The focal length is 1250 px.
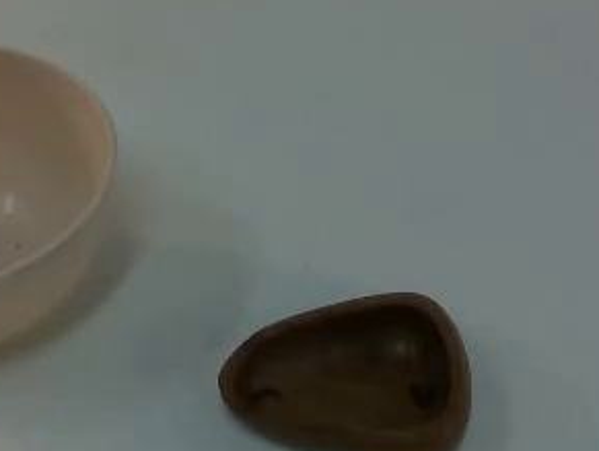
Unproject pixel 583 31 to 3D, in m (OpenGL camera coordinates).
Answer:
(0.146, 0.099, -0.665)

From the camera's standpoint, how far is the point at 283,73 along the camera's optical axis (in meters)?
0.639

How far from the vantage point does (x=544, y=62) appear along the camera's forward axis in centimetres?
64.6

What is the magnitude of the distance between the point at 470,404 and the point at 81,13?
1.076ft

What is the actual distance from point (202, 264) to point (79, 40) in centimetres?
17.7

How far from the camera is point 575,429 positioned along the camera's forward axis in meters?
0.479

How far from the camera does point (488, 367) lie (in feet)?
1.645

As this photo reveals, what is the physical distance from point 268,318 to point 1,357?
110 millimetres

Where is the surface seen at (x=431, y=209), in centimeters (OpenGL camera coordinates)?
(5.9, 0.7, -56.8)

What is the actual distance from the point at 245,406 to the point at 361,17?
0.906 ft

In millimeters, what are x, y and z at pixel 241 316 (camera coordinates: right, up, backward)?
(-24, -38, -520)

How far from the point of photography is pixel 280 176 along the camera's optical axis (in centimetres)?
58.3

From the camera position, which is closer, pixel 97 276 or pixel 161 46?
pixel 97 276

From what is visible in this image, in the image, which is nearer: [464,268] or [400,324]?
[400,324]

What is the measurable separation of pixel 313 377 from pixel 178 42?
239mm

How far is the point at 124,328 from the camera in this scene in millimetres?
515

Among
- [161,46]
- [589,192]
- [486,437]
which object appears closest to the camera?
[486,437]

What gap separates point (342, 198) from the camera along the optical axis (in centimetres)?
57.2

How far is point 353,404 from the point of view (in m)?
0.482

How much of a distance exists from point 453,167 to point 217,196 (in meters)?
0.111

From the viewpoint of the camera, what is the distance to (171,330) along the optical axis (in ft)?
1.686

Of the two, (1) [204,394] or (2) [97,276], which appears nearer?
(1) [204,394]

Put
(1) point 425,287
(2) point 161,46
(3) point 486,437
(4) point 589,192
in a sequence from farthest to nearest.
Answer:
(2) point 161,46
(4) point 589,192
(1) point 425,287
(3) point 486,437
